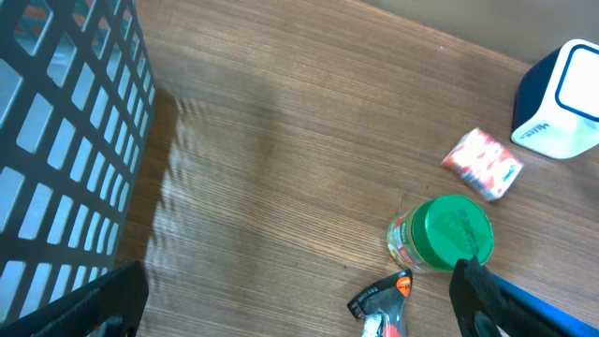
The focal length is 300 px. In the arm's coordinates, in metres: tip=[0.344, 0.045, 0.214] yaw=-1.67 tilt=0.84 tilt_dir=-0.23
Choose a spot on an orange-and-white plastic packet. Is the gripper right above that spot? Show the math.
Orange-and-white plastic packet: at (479, 159)
Spot straight below the gripper: (266, 285)
Error right in the image ≈ 0.247 m
Error up in the image ≈ 0.142 m
Image right, in the arm's axes = (cos(yaw), sin(yaw)) = (cos(-1.67), sin(-1.67)) = (-0.099, -0.995)
Image up, in the arm's axes = (-sin(yaw), cos(yaw)) = (0.995, -0.099)
Move = error right × image right + error up × image up = 0.247 × (-0.099, -0.995) + 0.142 × (0.995, -0.099) = (0.117, -0.260) m
Target = tip + move = (0.344, 0.045) + (0.117, -0.260) = (0.461, -0.215) m
Distance to move = √(0.117² + (-0.260)²) = 0.285 m
Lined up (within 0.02 m)? 0.285 ≥ 0.02, so no
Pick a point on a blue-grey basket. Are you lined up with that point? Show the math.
Blue-grey basket: at (78, 90)
Spot straight below the gripper: (266, 285)
Error right in the image ≈ -0.117 m
Error up in the image ≈ 0.100 m
Image right, in the arm's axes = (cos(yaw), sin(yaw)) = (cos(-1.67), sin(-1.67)) = (-0.099, -0.995)
Image up, in the arm's axes = (-sin(yaw), cos(yaw)) = (0.995, -0.099)
Move = error right × image right + error up × image up = -0.117 × (-0.099, -0.995) + 0.100 × (0.995, -0.099) = (0.111, 0.107) m
Target = tip + move = (0.344, 0.045) + (0.111, 0.107) = (0.455, 0.152) m
Distance to move = √(0.111² + 0.107²) = 0.154 m
Lined up (within 0.02 m)? 0.154 ≥ 0.02, so no
